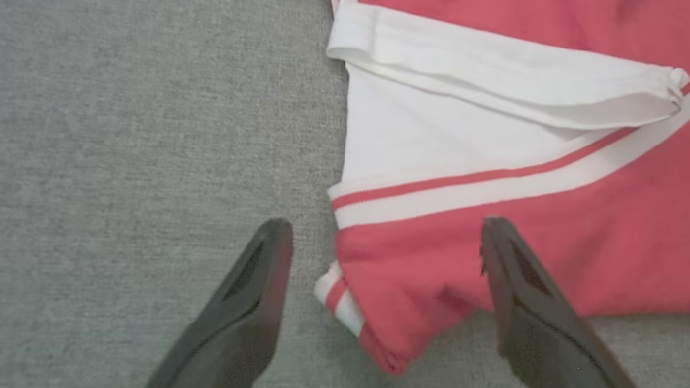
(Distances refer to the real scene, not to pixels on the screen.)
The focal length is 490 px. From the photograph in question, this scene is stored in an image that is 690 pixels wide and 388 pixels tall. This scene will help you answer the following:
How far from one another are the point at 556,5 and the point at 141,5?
18.7 cm

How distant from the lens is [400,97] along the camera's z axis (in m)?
0.177

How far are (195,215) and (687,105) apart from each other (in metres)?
0.185

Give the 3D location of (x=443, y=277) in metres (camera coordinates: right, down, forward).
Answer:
(0.027, 0.023, 0.132)

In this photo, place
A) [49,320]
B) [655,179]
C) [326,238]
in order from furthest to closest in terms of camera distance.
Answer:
[655,179]
[326,238]
[49,320]

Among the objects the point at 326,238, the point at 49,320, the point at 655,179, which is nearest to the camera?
the point at 49,320

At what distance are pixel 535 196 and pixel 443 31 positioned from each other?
0.079 metres

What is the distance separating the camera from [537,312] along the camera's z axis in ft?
0.253

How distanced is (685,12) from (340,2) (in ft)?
0.743

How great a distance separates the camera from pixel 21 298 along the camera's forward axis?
127mm

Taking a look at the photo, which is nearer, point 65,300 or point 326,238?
point 65,300

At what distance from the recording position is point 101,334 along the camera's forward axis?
5.00 inches

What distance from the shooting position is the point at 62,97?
15.8 cm

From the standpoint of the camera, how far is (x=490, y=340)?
0.480 feet

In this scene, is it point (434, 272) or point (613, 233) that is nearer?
point (434, 272)

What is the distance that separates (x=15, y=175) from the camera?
0.142m

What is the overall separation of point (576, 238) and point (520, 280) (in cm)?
8.1

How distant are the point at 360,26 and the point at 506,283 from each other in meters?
0.131

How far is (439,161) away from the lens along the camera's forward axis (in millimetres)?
163

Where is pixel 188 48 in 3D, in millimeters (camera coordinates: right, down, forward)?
(-56, -52, 178)

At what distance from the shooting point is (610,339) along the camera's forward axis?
15.4 centimetres

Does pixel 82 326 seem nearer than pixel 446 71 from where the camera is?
Yes

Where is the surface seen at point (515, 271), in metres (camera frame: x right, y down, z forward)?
(0.031, 0.014, 0.087)
